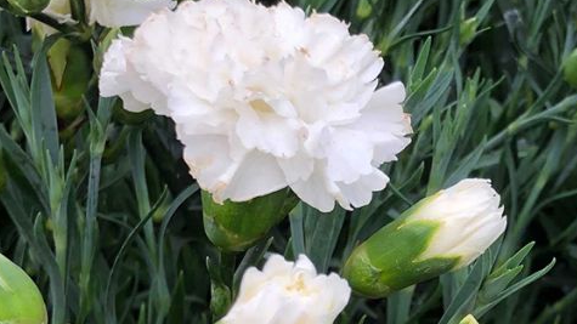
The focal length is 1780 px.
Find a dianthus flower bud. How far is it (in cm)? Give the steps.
Location: (429, 239)
Edge pixels: (349, 283), (499, 202)
Apparent size = sqrt((499 - 349)^2 + (283 - 202)^2) = 170 px
True size: about 2.7 cm
Depth = focal length * true size / apparent size = 1780 * 2.7 / 170 = 28.3 cm
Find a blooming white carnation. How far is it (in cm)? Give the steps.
Location: (264, 100)
Edge pixels: (112, 44), (400, 149)
Apparent size = sqrt((400 - 112)^2 + (149 - 44)^2) = 307 px
True size: about 4.6 cm
Depth = focal length * true size / apparent size = 1780 * 4.6 / 307 = 26.7 cm
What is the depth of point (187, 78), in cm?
26.5
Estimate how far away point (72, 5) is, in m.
0.300
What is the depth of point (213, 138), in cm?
26.4
